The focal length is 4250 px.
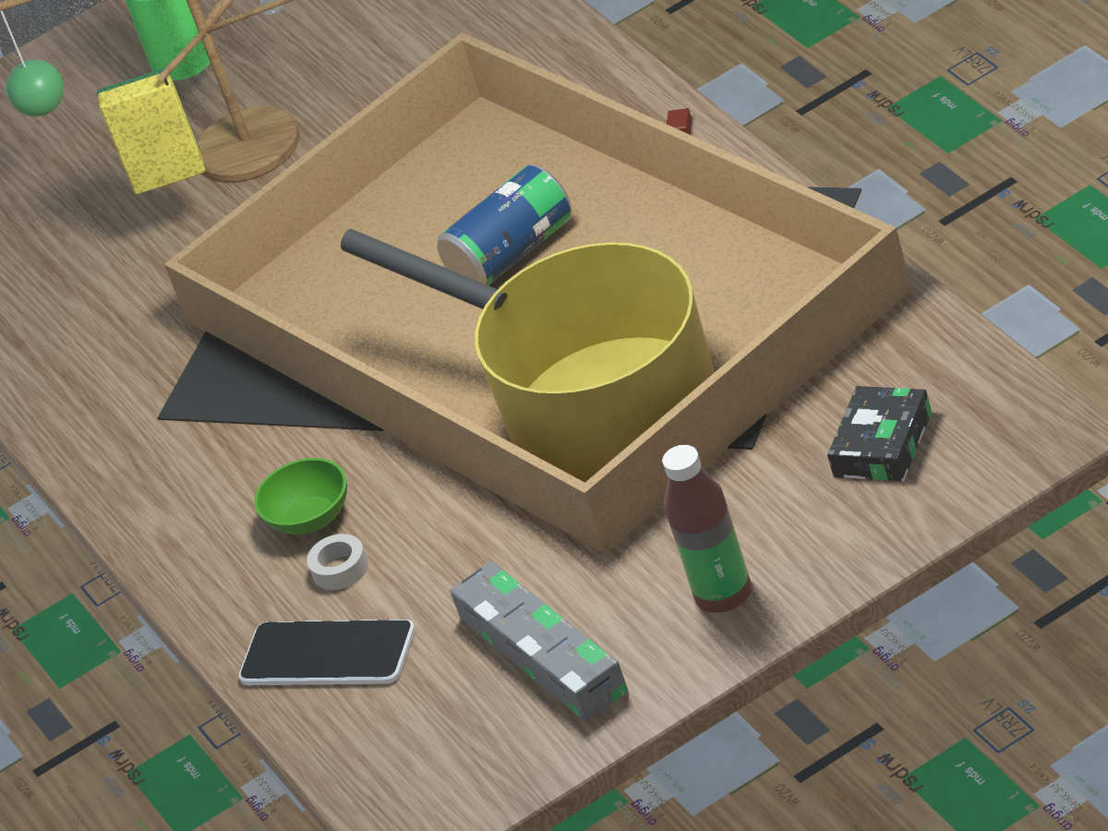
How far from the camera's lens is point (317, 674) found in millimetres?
3679

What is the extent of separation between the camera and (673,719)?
3540mm

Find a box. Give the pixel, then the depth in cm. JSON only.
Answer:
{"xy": [539, 641], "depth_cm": 359.7}

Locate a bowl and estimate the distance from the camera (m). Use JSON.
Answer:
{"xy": [302, 496], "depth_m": 3.864}

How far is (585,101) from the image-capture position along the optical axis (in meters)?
4.092

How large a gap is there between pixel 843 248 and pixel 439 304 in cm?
39.7

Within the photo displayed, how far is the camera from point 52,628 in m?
5.155

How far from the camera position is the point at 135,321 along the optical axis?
4.129 metres

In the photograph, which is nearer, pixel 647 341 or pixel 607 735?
pixel 607 735

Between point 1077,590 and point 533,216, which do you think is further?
point 1077,590

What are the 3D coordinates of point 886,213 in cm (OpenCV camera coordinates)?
(41.8, -25.4, 533.6)

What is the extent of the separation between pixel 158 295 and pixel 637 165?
1.596 feet

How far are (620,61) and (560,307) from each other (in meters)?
0.447

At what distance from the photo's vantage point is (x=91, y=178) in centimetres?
432.3

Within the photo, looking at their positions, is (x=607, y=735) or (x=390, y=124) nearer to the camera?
(x=607, y=735)

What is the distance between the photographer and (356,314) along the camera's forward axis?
13.269 ft

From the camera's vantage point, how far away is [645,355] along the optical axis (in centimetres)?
388.5

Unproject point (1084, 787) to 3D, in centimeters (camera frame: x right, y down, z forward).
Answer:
(56.7, 39.7, 454.0)

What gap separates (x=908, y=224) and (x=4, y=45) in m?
1.293
